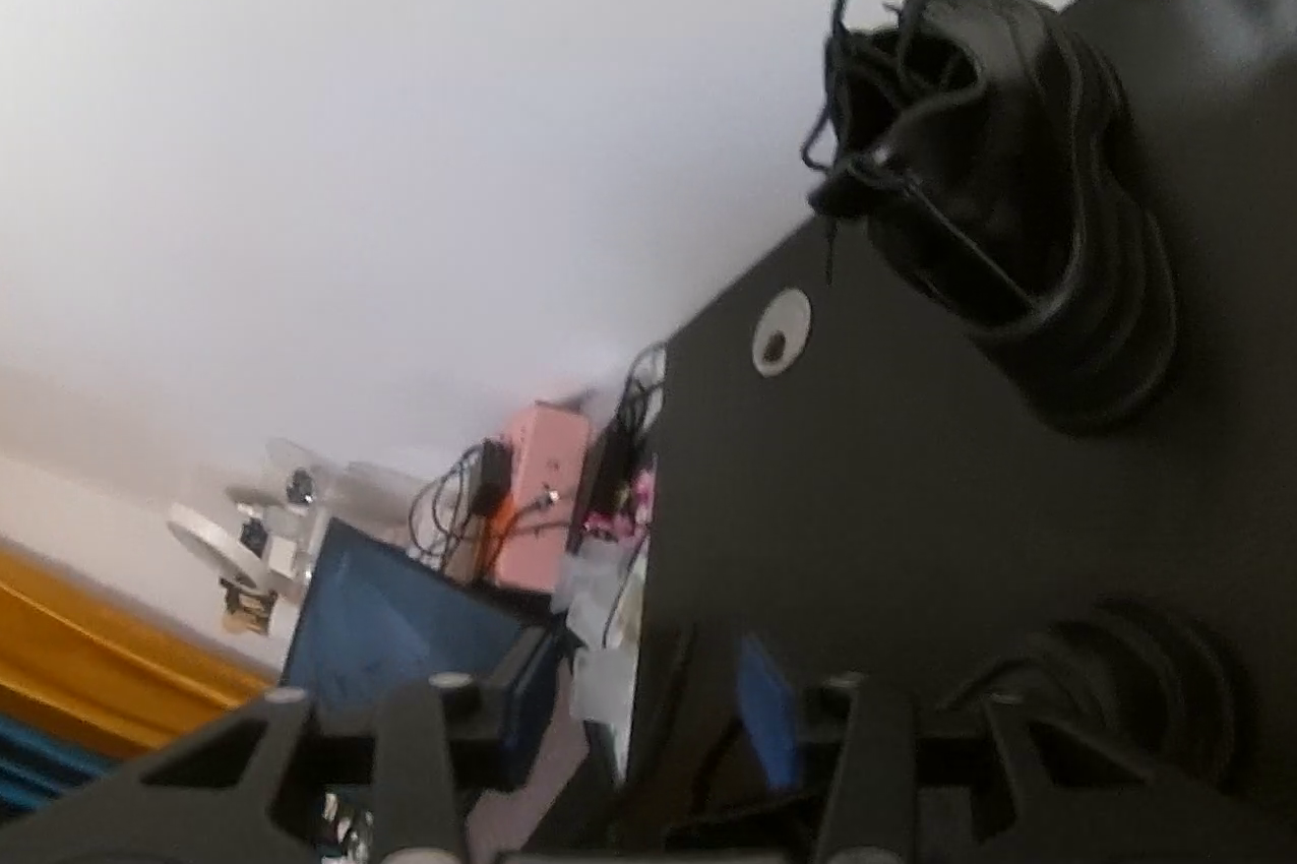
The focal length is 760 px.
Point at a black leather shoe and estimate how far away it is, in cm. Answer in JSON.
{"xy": [970, 114], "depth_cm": 19.9}
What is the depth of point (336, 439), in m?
0.933
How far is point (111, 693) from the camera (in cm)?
115.7
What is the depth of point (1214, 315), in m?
0.213
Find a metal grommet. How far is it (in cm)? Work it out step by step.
Position in the image: (784, 325)
Edges: (761, 375), (802, 292)
Apparent span = sqrt((802 - 761)**2 + (375 - 292)**2) = 93 px
Actual span ~ 6.1 cm
Depth = focal length * actual span / apparent span = 760 * 6.1 / 93 = 49.8 cm
